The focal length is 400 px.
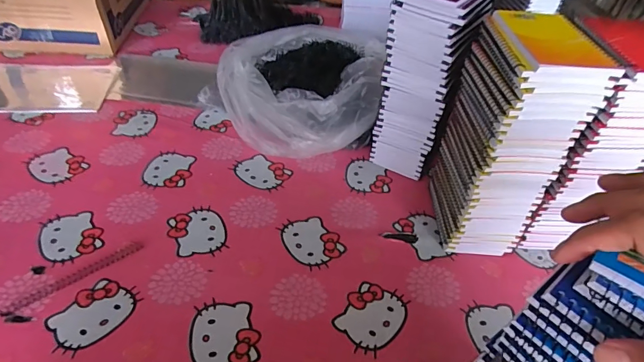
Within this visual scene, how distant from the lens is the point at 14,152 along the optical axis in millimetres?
662

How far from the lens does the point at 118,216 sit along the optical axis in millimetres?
571

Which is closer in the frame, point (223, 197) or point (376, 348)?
point (376, 348)

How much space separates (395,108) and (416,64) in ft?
0.251

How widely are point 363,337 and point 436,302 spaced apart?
10.8cm

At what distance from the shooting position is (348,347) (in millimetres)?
453

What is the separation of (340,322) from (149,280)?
0.240 meters

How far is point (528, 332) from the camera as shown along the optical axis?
0.240 meters

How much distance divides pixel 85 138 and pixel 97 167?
0.296ft

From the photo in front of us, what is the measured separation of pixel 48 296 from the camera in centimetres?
47.3

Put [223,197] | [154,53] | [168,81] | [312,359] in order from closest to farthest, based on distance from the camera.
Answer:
[312,359] → [223,197] → [154,53] → [168,81]

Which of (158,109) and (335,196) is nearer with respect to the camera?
(335,196)

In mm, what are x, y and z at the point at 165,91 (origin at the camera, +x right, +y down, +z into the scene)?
(-445, -253, 1146)

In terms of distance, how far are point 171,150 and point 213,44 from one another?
1.366ft

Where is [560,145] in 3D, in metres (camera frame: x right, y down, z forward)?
(0.262, -0.039, 0.444)

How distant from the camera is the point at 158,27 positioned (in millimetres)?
1071

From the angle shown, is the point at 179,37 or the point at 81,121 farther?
the point at 179,37

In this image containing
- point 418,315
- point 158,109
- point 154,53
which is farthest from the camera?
point 154,53

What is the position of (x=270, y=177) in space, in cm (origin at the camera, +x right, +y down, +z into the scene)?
(-8.2, -0.6, 64.9)

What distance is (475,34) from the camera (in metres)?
0.506

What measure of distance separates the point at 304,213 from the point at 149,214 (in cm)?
22.3

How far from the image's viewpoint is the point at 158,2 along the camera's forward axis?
3.864 ft

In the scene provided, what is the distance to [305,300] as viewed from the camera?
49.2 centimetres
